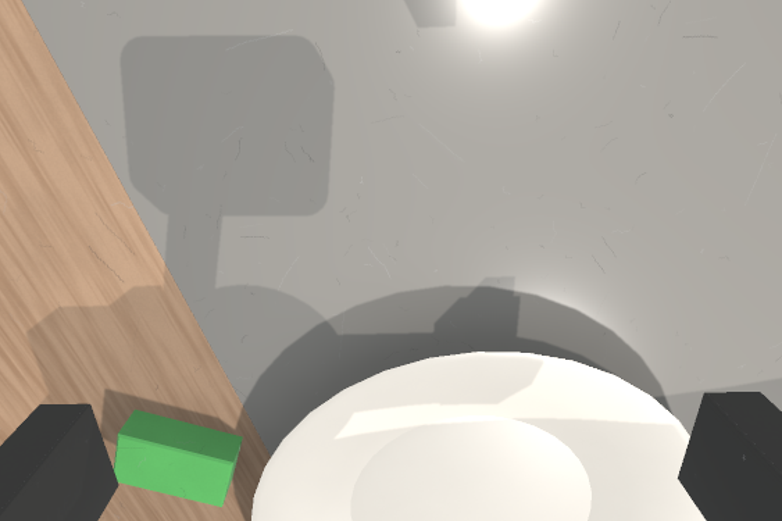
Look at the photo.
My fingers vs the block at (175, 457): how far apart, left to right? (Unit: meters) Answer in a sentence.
Seen from the wrist camera, the block at (175, 457) is offset from the fingertips by 0.083 meters left.
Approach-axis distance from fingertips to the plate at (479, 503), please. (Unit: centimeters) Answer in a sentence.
Along the gripper's pointing direction, the plate at (479, 503) lies ahead of the fingertips by 9.2 centimeters.
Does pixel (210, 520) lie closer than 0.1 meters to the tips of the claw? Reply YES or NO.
NO
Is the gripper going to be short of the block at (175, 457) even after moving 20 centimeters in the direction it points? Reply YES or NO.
NO
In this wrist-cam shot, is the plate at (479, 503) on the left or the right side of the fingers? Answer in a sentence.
In the photo, the plate at (479, 503) is found to the right of the gripper.
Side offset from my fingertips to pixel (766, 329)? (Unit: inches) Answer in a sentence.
The sideways correction needed to align the end effector with pixel (766, 329) is 5.6 inches right.
